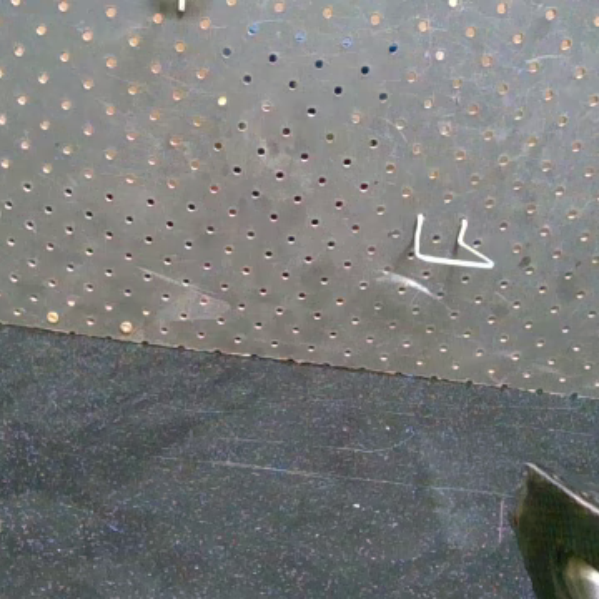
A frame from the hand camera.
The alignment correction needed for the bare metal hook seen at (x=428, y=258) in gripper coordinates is 4.1 inches to the right and 2.2 inches down.
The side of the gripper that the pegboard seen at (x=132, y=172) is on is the left.
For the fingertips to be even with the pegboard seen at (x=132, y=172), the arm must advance 10.3 inches.
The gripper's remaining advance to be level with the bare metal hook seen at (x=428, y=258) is 10.3 inches.
